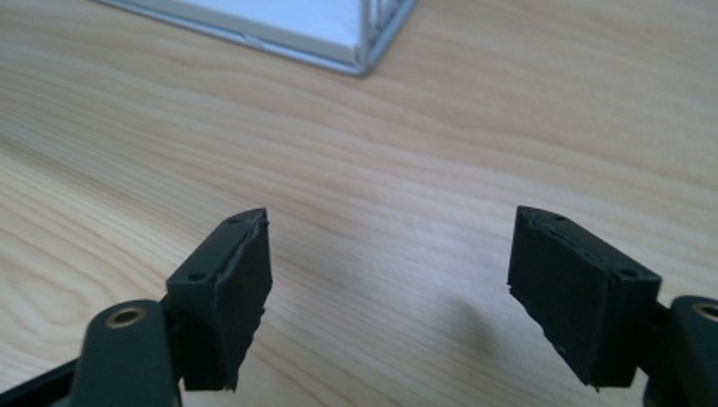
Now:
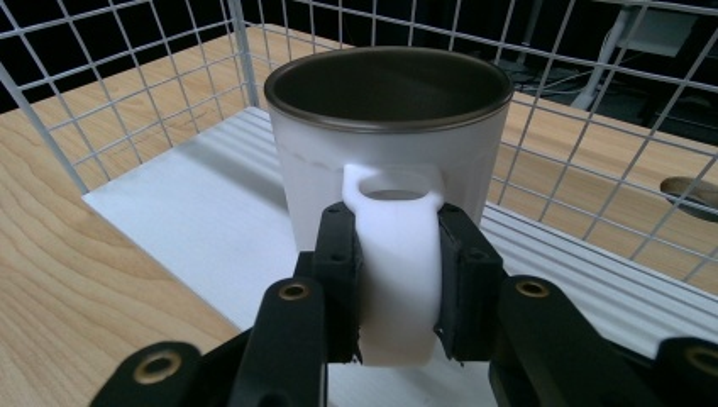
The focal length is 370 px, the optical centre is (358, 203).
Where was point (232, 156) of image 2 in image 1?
out of view
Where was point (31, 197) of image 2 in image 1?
out of view
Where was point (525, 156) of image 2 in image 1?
out of view
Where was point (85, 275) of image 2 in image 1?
out of view
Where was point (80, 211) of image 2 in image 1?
out of view
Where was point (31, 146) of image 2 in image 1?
out of view
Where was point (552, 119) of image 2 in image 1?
out of view
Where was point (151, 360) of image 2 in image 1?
on the gripper
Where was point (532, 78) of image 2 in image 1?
out of view
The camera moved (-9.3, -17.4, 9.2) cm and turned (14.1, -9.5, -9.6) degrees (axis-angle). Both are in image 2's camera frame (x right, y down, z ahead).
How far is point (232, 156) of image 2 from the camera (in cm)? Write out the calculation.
In image 1: out of view, so can't triangulate
Estimated depth ≈ 27.1 cm
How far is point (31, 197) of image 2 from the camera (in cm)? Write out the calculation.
In image 1: out of view, so can't triangulate
Estimated depth ≈ 26.5 cm
